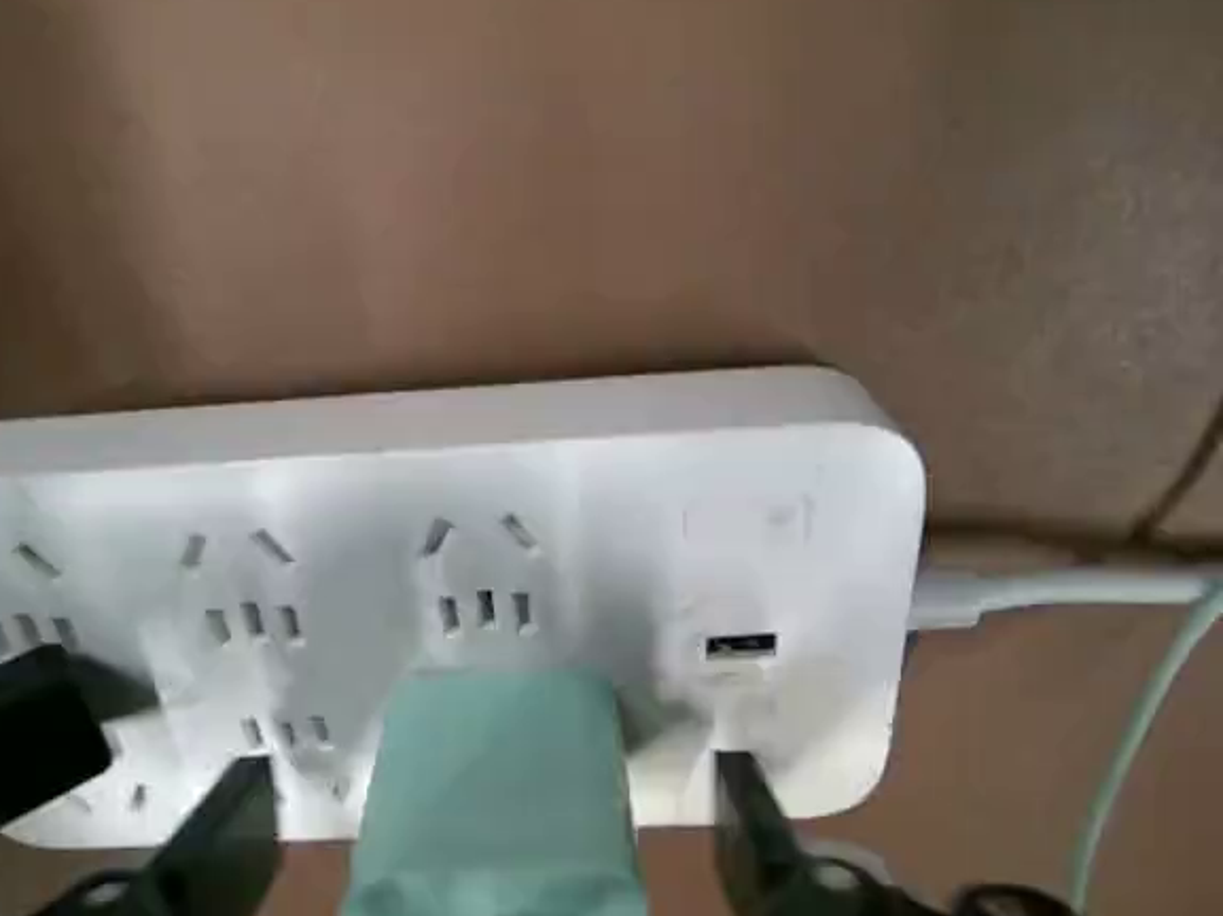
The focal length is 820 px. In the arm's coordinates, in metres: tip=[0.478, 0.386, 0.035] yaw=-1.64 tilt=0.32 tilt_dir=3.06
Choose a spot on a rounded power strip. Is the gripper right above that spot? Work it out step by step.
Rounded power strip: pixel (395, 582)
Going straight down, the gripper lands at: (509, 669)
Gap right in the picture ~ -0.017 m
Gap up in the picture ~ 0.041 m
Picture right, in the arm's axes = (cos(yaw), sin(yaw)) = (cos(-1.64), sin(-1.64)) = (-0.069, -0.998)
Picture up, in the arm's axes = (-sin(yaw), cos(yaw)) = (0.998, -0.069)
Move = gap right * picture right + gap up * picture up = -0.017 * (-0.069, -0.998) + 0.041 * (0.998, -0.069) = (0.042, 0.014) m
Goal = tip + move = (0.478, 0.386) + (0.042, 0.014) = (0.520, 0.400) m
Length of the move = sqrt(0.042**2 + 0.014**2) = 0.044 m
Lined up (within 0.02 m)? 0.044 >= 0.02, so no
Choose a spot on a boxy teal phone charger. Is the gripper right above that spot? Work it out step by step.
Boxy teal phone charger: pixel (490, 825)
Going straight down, the gripper lands at: (509, 669)
Gap right in the picture ~ 0.001 m
Gap up in the picture ~ 0.021 m, after correcting for the viewing angle (in raw pixels, the point is below the landing spot)
Picture right, in the arm's axes = (cos(yaw), sin(yaw)) = (cos(-1.64), sin(-1.64)) = (-0.069, -0.998)
Picture up, in the arm's axes = (-sin(yaw), cos(yaw)) = (0.998, -0.069)
Move = gap right * picture right + gap up * picture up = 0.001 * (-0.069, -0.998) + 0.021 * (0.998, -0.069) = (0.021, -0.002) m
Goal = tip + move = (0.478, 0.386) + (0.021, -0.002) = (0.499, 0.384) m
Length of the move = sqrt(0.021**2 + (-0.002)**2) = 0.021 m
Lined up (within 0.02 m)? 0.021 >= 0.02, so no
